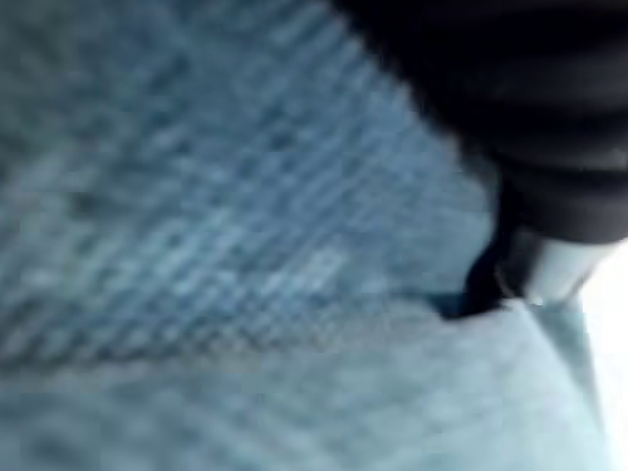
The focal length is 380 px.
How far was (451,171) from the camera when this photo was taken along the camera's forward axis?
63 millimetres

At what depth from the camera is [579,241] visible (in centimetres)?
6.8

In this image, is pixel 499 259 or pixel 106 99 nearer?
pixel 106 99

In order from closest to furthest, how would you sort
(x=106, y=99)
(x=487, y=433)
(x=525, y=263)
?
1. (x=106, y=99)
2. (x=487, y=433)
3. (x=525, y=263)

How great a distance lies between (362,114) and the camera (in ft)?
0.162

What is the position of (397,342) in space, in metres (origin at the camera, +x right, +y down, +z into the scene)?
(0.012, 0.015, 0.054)

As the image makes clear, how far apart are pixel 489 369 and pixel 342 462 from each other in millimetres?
35

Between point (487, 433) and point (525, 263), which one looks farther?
point (525, 263)

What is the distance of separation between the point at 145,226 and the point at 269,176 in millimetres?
14

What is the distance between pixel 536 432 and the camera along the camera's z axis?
0.062m

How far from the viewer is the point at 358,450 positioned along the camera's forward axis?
0.041m

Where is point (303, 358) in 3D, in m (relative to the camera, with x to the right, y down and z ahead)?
(-0.001, 0.014, 0.043)

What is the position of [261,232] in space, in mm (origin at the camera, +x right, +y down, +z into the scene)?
(-6, 0, 43)

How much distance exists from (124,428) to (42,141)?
2.2 centimetres

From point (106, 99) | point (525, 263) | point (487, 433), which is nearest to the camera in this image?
point (106, 99)

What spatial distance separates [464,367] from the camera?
0.192ft

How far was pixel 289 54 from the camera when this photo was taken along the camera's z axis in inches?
1.64

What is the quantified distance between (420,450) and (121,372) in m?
0.034

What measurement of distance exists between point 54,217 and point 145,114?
1.1cm

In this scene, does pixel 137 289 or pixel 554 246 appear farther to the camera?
pixel 554 246

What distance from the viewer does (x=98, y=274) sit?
0.108ft

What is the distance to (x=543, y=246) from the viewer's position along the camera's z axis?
7.2 centimetres

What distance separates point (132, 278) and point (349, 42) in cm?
3.5
